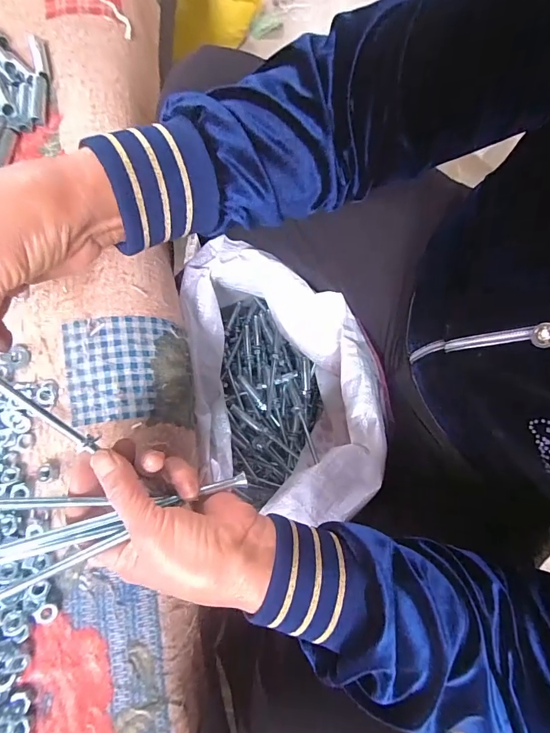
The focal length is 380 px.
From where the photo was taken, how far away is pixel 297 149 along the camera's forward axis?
0.880 feet

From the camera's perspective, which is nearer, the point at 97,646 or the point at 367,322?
the point at 97,646

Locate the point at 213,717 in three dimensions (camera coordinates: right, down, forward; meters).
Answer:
(-0.049, 0.282, 0.286)

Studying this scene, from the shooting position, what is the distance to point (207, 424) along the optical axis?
384 mm

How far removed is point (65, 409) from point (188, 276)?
0.599 ft

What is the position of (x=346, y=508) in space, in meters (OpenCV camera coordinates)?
(0.066, 0.132, 0.339)

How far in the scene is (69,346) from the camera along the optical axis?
12.10 inches

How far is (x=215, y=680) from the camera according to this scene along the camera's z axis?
0.317 m

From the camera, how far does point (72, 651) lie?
25.4 cm

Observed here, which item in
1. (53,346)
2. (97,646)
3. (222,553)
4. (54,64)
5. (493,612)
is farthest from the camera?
(54,64)

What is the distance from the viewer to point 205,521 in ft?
0.729

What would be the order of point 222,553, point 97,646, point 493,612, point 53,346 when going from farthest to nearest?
point 53,346, point 97,646, point 493,612, point 222,553

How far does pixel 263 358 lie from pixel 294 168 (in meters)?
0.318

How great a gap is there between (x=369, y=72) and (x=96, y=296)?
0.823 feet

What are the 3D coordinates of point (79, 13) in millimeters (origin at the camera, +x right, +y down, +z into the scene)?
(-184, -332, 388)

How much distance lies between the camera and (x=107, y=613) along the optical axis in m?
0.257

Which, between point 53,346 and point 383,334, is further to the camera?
point 383,334

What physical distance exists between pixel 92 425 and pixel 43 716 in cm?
19.9

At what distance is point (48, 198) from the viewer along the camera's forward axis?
0.203m

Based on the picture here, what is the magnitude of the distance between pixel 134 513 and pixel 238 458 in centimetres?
33.6

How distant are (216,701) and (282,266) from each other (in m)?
0.417

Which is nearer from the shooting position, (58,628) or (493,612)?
(493,612)

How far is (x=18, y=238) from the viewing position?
195mm
